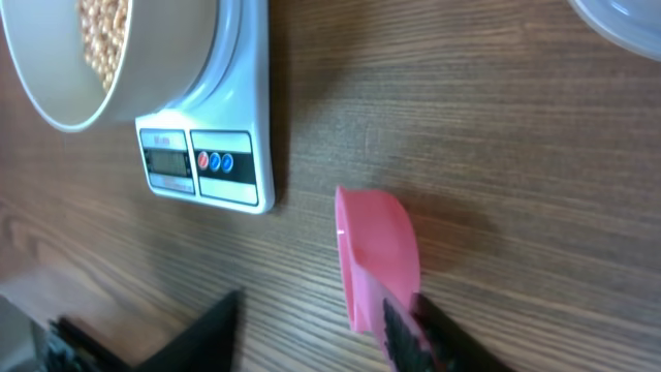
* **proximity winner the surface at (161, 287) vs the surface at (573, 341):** the surface at (573, 341)
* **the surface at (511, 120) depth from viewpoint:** 16.4 centimetres
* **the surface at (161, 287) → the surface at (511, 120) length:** 36.4 centimetres
